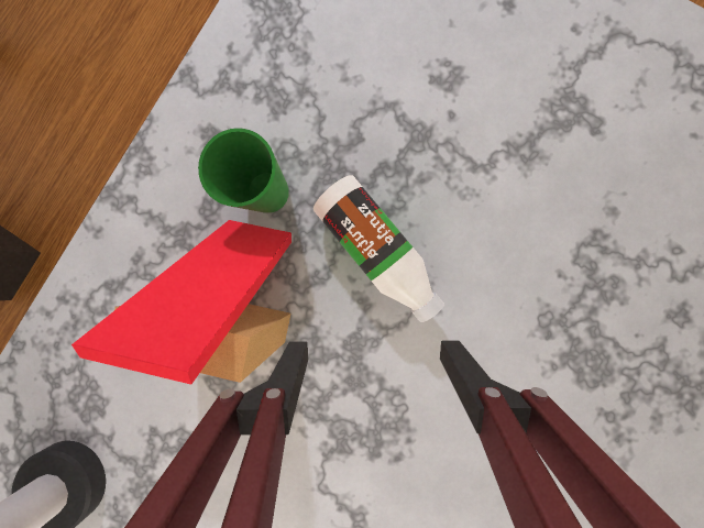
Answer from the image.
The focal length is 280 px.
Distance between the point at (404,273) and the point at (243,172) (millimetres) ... 194 millimeters
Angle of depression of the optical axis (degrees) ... 87°
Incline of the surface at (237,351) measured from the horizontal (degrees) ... 0°
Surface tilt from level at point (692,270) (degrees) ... 0°
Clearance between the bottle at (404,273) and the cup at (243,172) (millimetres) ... 35 millimeters
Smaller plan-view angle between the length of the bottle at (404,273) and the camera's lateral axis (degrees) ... 51°
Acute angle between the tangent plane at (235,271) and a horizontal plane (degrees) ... 55°
